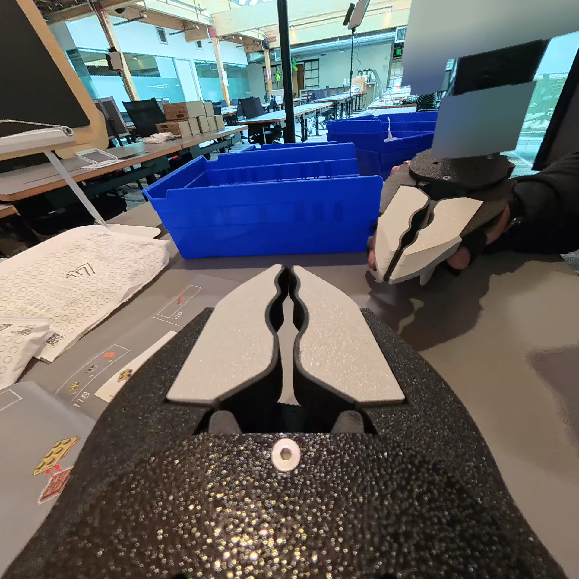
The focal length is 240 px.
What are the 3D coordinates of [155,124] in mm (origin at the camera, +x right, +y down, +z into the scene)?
(-1292, -1583, 2337)

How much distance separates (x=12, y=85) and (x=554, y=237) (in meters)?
0.72

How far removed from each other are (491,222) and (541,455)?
151 millimetres

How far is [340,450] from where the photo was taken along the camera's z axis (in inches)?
1.96

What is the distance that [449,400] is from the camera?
6.3 cm

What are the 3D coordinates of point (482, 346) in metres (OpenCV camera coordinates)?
(0.163, 0.048, 0.205)

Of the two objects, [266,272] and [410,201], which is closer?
[266,272]

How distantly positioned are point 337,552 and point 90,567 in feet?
0.12

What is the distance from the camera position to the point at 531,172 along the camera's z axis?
8.463 feet

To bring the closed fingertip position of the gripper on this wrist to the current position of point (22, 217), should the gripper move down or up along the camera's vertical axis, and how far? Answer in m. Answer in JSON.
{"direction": "up", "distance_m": 0.411}

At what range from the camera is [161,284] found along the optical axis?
12.39 inches

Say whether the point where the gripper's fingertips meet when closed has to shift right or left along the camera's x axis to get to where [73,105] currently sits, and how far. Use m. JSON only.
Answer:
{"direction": "left", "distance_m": 0.342}

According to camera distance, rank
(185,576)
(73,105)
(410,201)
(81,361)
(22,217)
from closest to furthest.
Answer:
(185,576) < (410,201) < (81,361) < (73,105) < (22,217)

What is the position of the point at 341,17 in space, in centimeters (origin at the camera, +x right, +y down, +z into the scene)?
(106.2, -559.6, 498.9)

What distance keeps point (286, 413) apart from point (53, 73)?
22.68 inches

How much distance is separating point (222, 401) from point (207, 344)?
0.070 feet

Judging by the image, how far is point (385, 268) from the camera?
0.578 feet

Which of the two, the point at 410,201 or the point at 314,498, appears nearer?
the point at 314,498

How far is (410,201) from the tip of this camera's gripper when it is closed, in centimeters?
12.9

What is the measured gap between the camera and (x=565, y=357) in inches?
7.54

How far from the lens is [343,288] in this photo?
0.914 ft

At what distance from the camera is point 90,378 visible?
0.656 ft

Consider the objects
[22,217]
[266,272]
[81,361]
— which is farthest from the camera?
[22,217]

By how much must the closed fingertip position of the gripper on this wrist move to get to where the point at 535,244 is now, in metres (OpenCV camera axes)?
(0.295, -0.042, 0.148)

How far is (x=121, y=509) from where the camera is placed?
4.2 centimetres

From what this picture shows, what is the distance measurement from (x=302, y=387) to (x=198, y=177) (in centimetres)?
45.5

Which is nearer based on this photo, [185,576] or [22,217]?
[185,576]
